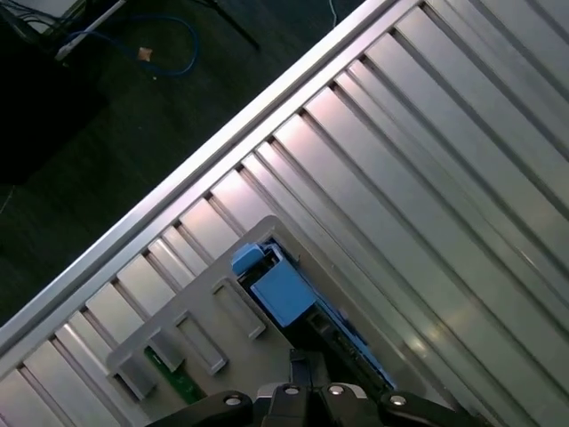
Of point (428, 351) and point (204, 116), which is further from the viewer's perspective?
point (204, 116)

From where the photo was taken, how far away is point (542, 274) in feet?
1.07

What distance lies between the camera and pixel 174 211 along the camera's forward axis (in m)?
0.33

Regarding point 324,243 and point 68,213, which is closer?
point 324,243

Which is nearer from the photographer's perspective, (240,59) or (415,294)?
(415,294)

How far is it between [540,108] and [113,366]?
46.6 centimetres

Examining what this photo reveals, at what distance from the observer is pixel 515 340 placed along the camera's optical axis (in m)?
0.32

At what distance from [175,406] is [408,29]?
415mm

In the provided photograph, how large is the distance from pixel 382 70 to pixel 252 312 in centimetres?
25.8

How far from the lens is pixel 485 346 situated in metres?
0.32

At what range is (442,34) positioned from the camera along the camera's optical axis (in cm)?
33.7

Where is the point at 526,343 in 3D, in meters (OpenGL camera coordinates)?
(0.225, -0.117, -0.322)

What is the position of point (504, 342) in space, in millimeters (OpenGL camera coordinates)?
(204, -115, -323)

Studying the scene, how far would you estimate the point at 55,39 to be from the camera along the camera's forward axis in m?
1.01

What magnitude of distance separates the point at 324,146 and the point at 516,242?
0.20 meters

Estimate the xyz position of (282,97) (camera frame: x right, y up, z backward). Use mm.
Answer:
(-2, 116, -339)

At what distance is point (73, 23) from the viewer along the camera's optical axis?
3.450ft

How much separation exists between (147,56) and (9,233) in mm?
750

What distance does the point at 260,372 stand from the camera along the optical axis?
0.32 meters

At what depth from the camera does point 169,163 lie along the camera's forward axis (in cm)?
115.8

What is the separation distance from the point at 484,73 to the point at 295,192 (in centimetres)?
21.5
